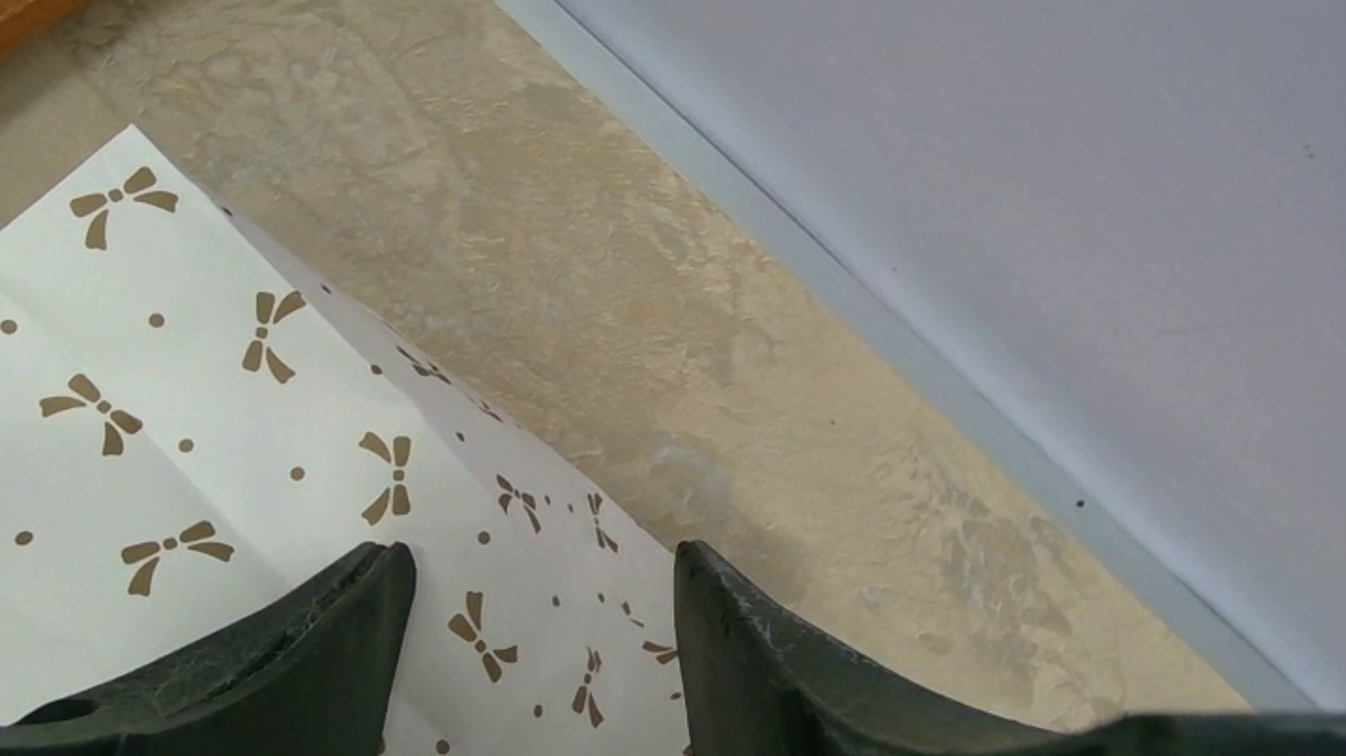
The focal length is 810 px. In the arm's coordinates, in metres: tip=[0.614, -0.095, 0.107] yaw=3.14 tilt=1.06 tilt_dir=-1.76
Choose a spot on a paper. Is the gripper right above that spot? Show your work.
Paper: pixel (131, 423)
Where the gripper would land: (523, 558)
Gap right in the image ≈ -0.072 m
Gap up in the image ≈ 0.023 m
Image right, in the arm's axes = (cos(yaw), sin(yaw)) = (cos(3.14), sin(3.14)) = (-1.000, 0.002)
Image up, in the arm's axes = (-sin(yaw), cos(yaw)) = (-0.002, -1.000)
Move = gap right · image right + gap up · image up = -0.072 · (-1.000, 0.002) + 0.023 · (-0.002, -1.000) = (0.072, -0.023) m
Target = tip + move = (0.614, -0.095) + (0.072, -0.023) = (0.686, -0.118) m
Length of the move = √(0.072² + (-0.023)²) = 0.076 m
Lined up (within 0.02 m)? 0.076 ≥ 0.02, so no
